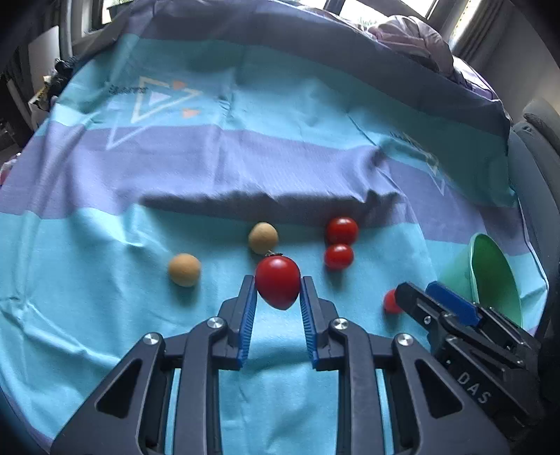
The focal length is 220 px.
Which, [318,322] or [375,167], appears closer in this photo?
[318,322]

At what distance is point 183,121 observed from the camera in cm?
25.5

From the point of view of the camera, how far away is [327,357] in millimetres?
65

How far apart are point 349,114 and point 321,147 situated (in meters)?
0.17

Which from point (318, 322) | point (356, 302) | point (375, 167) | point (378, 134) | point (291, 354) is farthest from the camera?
point (378, 134)

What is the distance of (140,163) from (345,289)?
10.35 inches

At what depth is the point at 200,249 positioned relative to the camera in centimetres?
17.5

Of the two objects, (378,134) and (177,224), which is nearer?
(177,224)

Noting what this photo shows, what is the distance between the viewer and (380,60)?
361mm

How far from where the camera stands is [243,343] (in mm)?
71

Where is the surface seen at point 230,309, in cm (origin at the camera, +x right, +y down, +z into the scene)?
(-2.2, 3.5, 8.8)

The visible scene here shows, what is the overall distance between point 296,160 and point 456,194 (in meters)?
0.43

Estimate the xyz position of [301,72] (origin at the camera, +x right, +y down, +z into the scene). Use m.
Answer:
(0.042, -0.318, 0.350)

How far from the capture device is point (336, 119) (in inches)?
14.03

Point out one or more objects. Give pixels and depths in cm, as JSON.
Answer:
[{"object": "cloth", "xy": [105, 280], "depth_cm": 11.4}, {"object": "red tomato", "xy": [278, 282], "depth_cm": 11.3}]

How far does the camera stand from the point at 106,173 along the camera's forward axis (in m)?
0.18

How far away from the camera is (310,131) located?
312 mm

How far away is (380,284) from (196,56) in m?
0.48
